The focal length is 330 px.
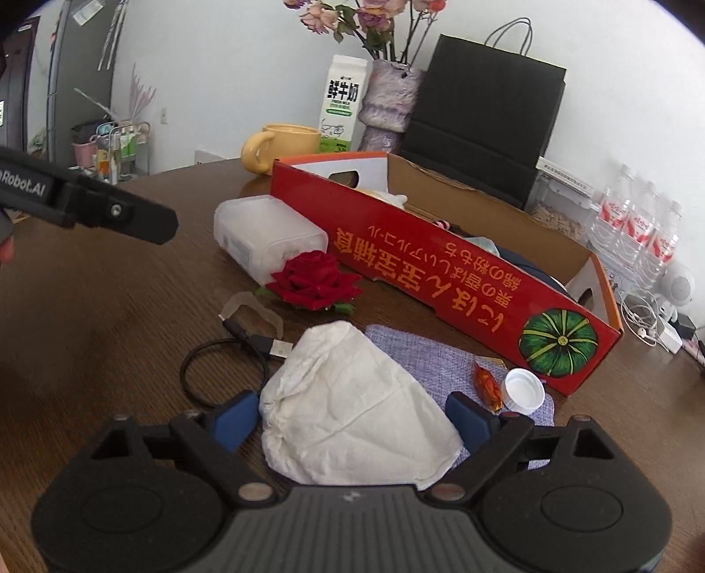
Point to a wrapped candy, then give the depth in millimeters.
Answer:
[487,384], 178 millimeters

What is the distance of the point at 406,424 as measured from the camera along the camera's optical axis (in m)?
0.120

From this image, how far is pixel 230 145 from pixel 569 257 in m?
1.115

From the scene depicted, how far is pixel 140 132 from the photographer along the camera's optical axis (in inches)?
49.27

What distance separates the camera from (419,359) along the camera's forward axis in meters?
0.194

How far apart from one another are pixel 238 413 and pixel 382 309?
156mm

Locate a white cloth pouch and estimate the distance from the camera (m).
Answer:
[357, 401], 0.124 m

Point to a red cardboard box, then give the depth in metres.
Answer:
(441, 273), 0.235 metres

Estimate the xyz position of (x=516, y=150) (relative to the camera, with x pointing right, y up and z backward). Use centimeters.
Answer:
(27.4, 28.3, -44.9)

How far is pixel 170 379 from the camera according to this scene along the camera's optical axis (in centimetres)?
15.8

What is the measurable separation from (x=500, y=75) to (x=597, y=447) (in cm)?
59.7

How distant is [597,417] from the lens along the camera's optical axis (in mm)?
205

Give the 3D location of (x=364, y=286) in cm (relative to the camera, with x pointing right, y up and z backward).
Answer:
(0.9, 2.6, -26.8)

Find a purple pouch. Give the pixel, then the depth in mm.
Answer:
(423, 357), 197 mm

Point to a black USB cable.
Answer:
[263,344]

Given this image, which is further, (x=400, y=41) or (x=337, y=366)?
(x=400, y=41)

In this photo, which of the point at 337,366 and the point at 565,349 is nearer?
the point at 337,366

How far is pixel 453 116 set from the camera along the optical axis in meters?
0.490

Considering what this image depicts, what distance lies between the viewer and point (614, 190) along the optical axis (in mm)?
428

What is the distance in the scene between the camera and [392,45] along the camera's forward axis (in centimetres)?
46.2

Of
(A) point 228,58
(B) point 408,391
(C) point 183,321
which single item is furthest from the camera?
(A) point 228,58

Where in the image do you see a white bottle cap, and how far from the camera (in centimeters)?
[525, 390], 17.8 centimeters

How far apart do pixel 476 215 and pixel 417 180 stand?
0.098 meters
